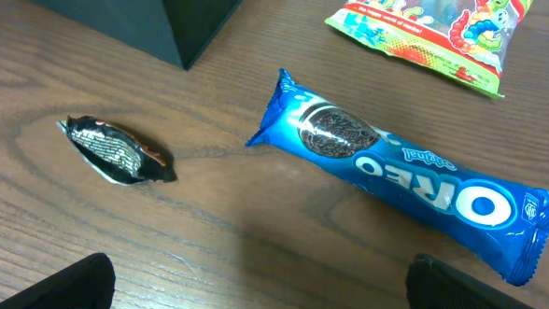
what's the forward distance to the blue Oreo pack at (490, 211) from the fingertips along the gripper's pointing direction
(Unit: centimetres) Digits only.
6.7
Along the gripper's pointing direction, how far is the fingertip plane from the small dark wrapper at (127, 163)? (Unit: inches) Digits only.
3.9
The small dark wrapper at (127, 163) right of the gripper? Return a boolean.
False
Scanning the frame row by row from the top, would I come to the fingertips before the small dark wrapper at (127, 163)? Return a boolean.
False
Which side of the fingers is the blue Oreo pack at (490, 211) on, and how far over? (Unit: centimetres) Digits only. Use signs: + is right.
12.5
